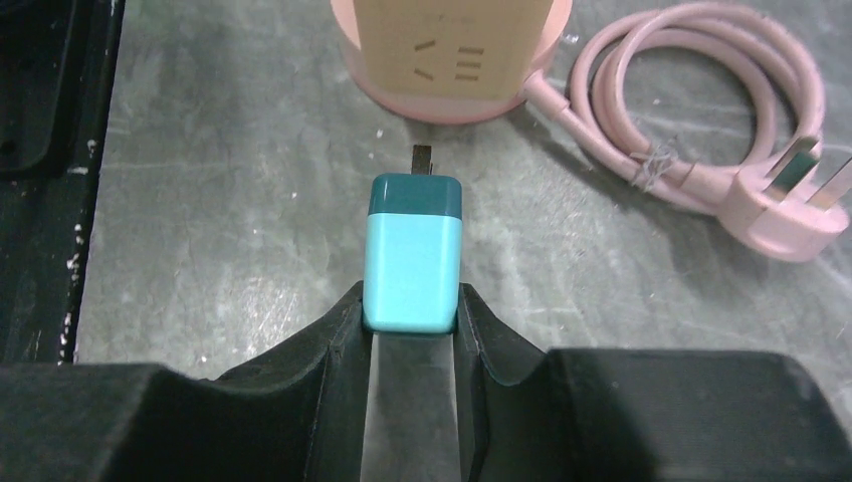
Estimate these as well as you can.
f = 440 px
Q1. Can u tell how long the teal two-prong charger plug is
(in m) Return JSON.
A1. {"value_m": 0.044}

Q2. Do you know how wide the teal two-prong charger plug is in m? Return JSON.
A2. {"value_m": 0.026}

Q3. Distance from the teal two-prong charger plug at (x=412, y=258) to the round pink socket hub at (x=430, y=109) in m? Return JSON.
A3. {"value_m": 0.081}

